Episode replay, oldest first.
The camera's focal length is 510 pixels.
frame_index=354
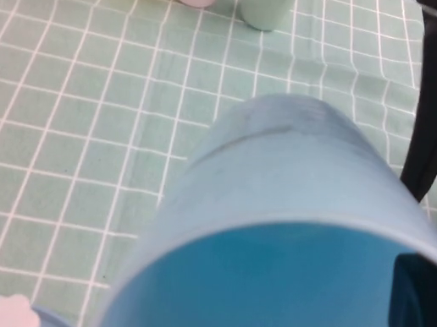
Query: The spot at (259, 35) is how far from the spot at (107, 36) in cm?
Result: Approx. 18.7cm
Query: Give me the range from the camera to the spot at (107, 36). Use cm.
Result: Approx. 58.8cm
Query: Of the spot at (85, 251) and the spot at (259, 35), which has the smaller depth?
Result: The spot at (85, 251)
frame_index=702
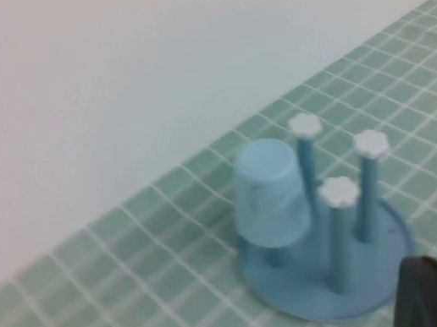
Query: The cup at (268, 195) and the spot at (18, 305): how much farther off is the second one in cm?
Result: Approx. 9.5cm
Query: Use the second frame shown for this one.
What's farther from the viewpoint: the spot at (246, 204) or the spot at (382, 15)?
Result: The spot at (382, 15)
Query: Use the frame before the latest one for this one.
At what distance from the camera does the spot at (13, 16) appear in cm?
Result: Approx. 57.4cm
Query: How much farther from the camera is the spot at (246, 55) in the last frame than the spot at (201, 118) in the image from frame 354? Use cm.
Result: 10.6cm
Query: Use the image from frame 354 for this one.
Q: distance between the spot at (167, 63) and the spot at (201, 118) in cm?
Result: Approx. 8.3cm
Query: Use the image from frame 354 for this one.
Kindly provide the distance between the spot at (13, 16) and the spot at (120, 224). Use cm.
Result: Approx. 27.9cm
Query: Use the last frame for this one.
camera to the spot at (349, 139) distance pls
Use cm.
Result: Approx. 66.5cm
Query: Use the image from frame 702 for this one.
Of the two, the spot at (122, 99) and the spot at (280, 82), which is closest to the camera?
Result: The spot at (122, 99)
